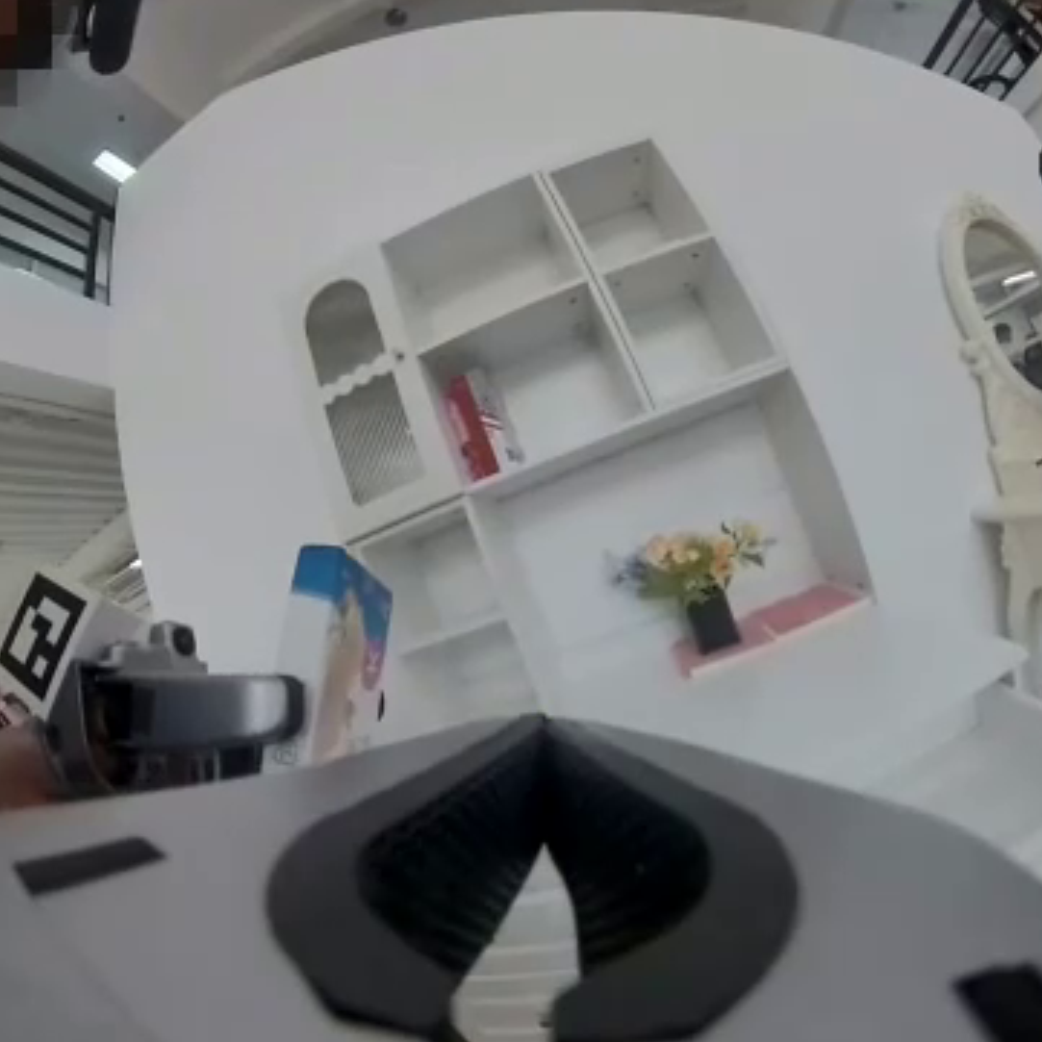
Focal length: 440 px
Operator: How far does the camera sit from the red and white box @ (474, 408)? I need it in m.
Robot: 0.925 m
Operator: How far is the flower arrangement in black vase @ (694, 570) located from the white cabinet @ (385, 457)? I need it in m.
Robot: 0.655 m
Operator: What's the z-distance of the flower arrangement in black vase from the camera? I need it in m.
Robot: 0.771 m
